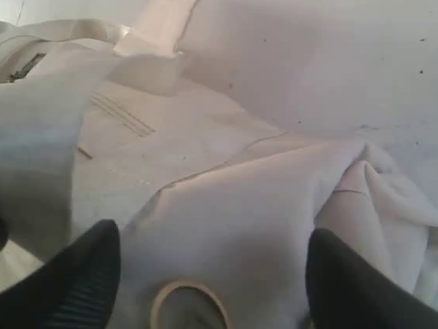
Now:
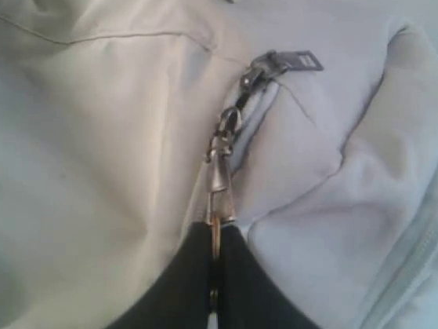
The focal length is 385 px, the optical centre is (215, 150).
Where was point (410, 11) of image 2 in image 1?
[378, 95]
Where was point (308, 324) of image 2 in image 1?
on the gripper
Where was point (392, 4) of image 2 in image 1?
[356, 88]
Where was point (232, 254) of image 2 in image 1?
on the gripper
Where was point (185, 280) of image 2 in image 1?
on the gripper
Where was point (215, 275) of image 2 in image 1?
on the gripper
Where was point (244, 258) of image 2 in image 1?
on the gripper
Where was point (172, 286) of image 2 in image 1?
on the gripper
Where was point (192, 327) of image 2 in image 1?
on the gripper
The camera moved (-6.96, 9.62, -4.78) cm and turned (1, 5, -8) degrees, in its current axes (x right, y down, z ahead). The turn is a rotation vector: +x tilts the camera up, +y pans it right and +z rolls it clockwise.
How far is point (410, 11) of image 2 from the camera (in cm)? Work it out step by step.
Match in image 1: (378, 95)
Lens distortion: small
Without the rotation = (378, 95) rotated by (-1, -5, 8) degrees = (345, 124)
Disparity in y = 124 - 11 = 113 px
Pixels from centre = 124 - 150 = -26 px
Depth = (focal length * move down - pixels from centre * move ahead) / disparity = (385 * 9.62 - (-26) * (-4.78)) / 113 = (3703.7 - 124.28) / 113 = 3579.42 / 113 = 31.7 cm
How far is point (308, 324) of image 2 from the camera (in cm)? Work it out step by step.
Match in image 1: it moves with the camera, so can't triangulate
Depth ≈ 6.8 cm
